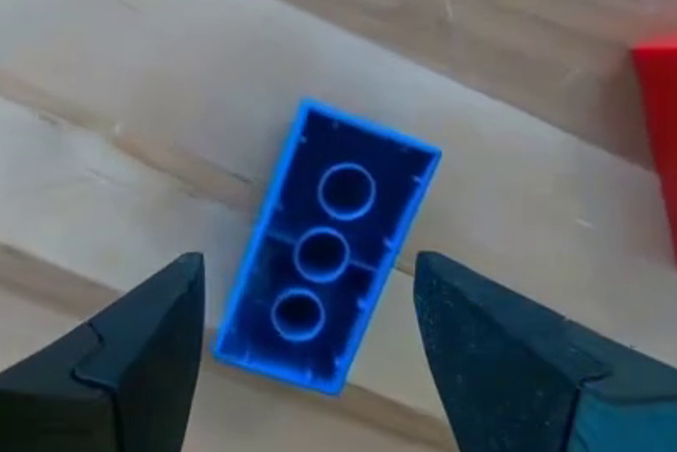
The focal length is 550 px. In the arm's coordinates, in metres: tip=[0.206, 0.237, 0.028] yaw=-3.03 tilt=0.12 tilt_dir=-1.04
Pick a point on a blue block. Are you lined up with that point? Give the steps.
Blue block: pixel (356, 170)
Spot straight below the gripper: (313, 242)
Offset right in the picture ≈ 0.009 m
Offset up in the picture ≈ 0.017 m
Picture right, in the arm's axes = (cos(yaw), sin(yaw)) = (cos(-3.03), sin(-3.03)) = (-0.994, -0.111)
Picture up, in the arm's axes = (-sin(yaw), cos(yaw)) = (0.111, -0.994)
Move = offset right * picture right + offset up * picture up = 0.009 * (-0.994, -0.111) + 0.017 * (0.111, -0.994) = (-0.007, -0.018) m
Target = tip + move = (0.206, 0.237) + (-0.007, -0.018) = (0.199, 0.219) m
Length of the move = sqrt((-0.007)^2 + (-0.018)^2) = 0.019 m
Lined up (within 0.02 m)? 0.019 < 0.02, so yes
